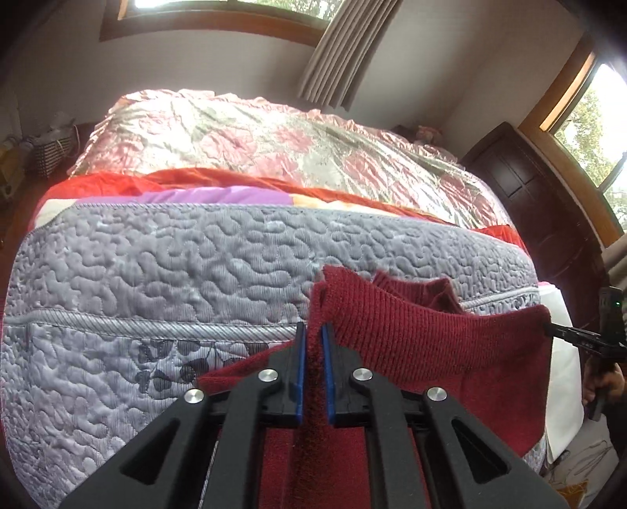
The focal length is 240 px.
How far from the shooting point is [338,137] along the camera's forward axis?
90.8cm

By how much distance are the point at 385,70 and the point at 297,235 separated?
1605 millimetres

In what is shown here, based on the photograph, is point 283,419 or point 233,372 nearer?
point 283,419

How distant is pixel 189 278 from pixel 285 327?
0.105 meters

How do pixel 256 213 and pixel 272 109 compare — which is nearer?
pixel 256 213

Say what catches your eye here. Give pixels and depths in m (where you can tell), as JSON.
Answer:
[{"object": "shiny pink flowered blanket", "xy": [274, 133], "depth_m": 0.781}, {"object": "big bed", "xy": [118, 298], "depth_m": 0.169}, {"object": "dark red knitted sweater", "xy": [412, 337]}]

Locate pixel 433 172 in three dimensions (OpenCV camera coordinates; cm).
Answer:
(60.4, -47.4, 104.4)

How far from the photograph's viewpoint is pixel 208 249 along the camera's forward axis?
22.8cm

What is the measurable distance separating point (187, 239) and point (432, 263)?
0.313 m

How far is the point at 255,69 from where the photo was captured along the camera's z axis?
1056 mm

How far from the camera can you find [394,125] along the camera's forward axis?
1563 mm

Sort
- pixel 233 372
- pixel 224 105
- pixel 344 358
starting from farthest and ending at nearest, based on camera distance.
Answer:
pixel 224 105 > pixel 233 372 > pixel 344 358

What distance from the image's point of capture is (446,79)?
1.185 meters

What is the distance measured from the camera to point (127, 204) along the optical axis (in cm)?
22.9

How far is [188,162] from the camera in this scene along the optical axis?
22.31 inches

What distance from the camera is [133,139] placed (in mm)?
516

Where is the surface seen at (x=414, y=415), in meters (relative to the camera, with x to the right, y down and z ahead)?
(0.032, 0.047, 0.060)

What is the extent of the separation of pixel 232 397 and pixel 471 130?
2064 millimetres
